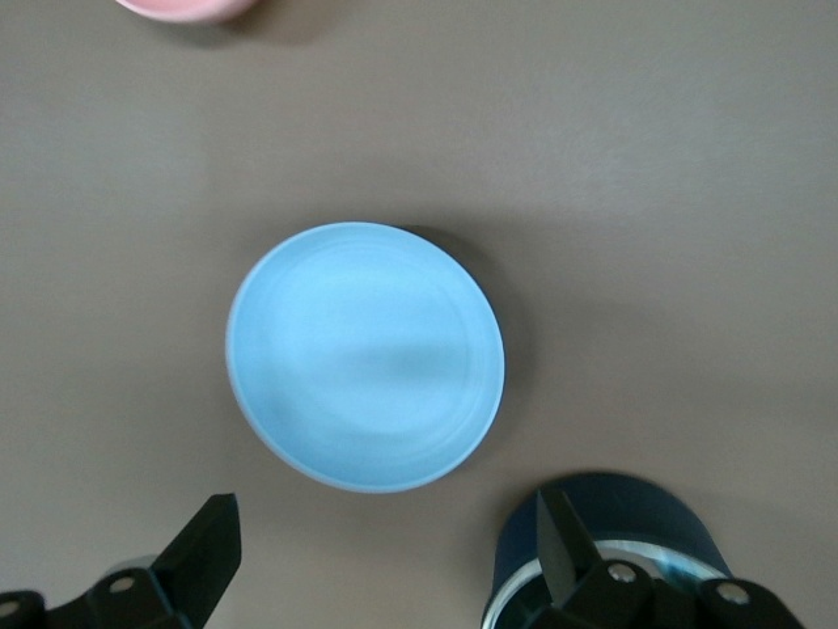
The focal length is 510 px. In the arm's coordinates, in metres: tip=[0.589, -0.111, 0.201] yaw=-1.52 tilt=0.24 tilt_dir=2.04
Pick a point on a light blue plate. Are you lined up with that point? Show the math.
Light blue plate: at (365, 355)
Spot straight below the gripper: (468, 339)
Error right in the image ~ -0.077 m
Error up in the image ~ -0.016 m
Image right, in the arm's axes = (cos(yaw), sin(yaw)) = (cos(-1.52), sin(-1.52)) = (0.051, -0.999)
Image up, in the arm's axes = (-sin(yaw), cos(yaw)) = (0.999, 0.051)
Move = error right * image right + error up * image up = -0.077 * (0.051, -0.999) + (-0.016) * (0.999, 0.051) = (-0.020, 0.076) m
Target = tip + move = (0.589, -0.111) + (-0.020, 0.076) = (0.569, -0.035) m
Length of the move = sqrt((-0.020)**2 + 0.076**2) = 0.079 m
Lined up (within 0.02 m)? 0.079 >= 0.02, so no
